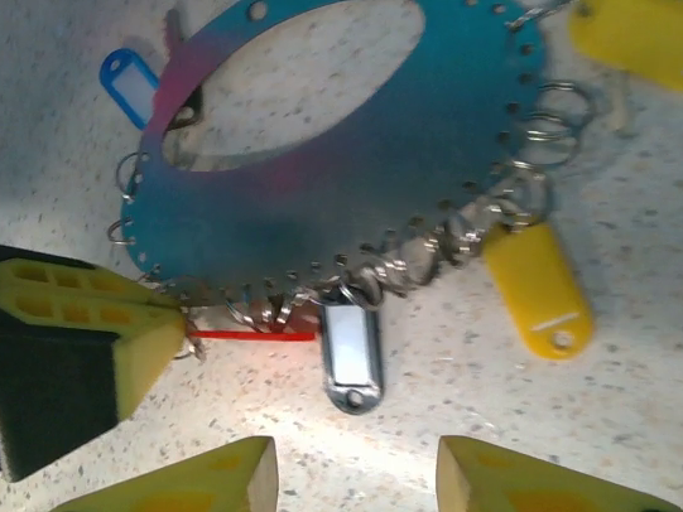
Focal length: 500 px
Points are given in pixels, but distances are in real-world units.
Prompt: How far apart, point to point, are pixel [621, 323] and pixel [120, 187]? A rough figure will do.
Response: The distance from pixel [621, 323] to pixel [120, 187] is 0.21 m.

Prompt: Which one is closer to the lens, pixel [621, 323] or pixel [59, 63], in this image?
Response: Comparing pixel [621, 323] and pixel [59, 63], the smaller distance from the camera belongs to pixel [621, 323].

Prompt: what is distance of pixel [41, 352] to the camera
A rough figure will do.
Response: From the lens, pixel [41, 352] is about 0.13 m away.

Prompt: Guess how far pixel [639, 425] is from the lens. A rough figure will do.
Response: Pixel [639, 425] is at a depth of 0.14 m.

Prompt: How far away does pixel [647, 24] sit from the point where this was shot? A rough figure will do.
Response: Pixel [647, 24] is at a depth of 0.14 m.

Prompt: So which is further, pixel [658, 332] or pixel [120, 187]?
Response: In terms of distance to the camera, between pixel [658, 332] and pixel [120, 187] the larger belongs to pixel [120, 187].

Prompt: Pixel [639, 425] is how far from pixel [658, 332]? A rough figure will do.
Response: The straight-line distance between pixel [658, 332] and pixel [639, 425] is 0.03 m.

